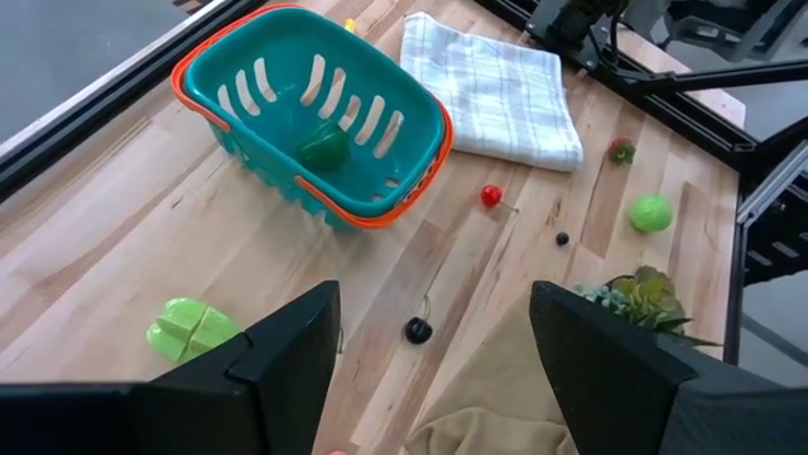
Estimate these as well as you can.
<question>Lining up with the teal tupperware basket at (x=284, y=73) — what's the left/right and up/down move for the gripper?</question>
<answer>145 mm left; 65 mm up</answer>
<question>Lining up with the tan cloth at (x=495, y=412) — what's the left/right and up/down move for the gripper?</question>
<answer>75 mm right; 243 mm down</answer>
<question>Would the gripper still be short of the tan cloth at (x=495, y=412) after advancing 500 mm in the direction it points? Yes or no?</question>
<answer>no</answer>
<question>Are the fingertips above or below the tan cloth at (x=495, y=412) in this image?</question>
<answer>above</answer>
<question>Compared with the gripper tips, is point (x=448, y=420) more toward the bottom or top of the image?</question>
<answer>bottom</answer>
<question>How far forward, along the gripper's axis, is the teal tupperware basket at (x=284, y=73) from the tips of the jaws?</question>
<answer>379 mm</answer>
